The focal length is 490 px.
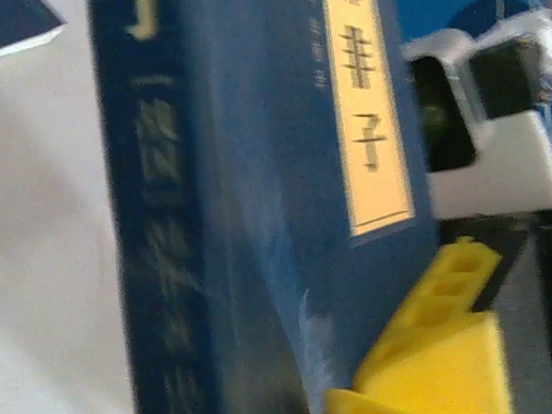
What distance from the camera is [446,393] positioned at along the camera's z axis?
0.114 m

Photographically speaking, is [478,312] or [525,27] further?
[525,27]

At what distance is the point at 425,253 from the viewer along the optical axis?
0.148 metres

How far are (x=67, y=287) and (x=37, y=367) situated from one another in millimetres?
61

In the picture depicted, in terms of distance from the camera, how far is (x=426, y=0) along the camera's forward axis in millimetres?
600

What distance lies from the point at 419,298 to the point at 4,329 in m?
0.263

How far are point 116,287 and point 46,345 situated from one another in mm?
77

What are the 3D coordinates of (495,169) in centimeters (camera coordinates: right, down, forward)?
(7.5, -1.3, 16.7)

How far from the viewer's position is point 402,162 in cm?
14.3

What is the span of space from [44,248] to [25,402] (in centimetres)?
10.5

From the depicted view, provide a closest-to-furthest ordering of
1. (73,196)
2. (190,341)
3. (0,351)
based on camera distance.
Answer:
1. (190,341)
2. (0,351)
3. (73,196)

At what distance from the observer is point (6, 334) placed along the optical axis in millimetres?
288

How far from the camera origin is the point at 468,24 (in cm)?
58.5

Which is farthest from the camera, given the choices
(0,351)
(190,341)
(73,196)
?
(73,196)

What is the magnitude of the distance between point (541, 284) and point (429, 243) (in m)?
0.033

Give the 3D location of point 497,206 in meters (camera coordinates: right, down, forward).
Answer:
(0.078, 0.000, 0.172)

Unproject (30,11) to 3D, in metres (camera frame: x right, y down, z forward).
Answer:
(-0.199, -0.158, 0.392)

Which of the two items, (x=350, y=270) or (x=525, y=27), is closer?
(x=350, y=270)

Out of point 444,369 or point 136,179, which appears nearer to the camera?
point 136,179

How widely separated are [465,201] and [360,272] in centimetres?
7.7

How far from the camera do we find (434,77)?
15.8 centimetres

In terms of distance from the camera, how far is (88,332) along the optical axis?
33.7cm

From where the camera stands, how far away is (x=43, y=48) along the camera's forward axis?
1.359ft
